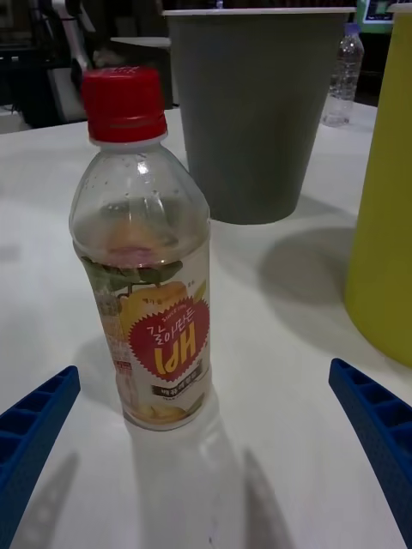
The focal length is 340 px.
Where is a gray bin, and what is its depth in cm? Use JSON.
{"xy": [251, 107], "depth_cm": 34.9}
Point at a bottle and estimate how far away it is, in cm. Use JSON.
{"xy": [142, 235], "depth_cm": 14.0}
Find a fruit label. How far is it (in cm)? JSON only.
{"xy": [158, 336], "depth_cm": 17.2}
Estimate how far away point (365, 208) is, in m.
0.266
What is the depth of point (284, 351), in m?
0.284
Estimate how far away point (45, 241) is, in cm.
42.1
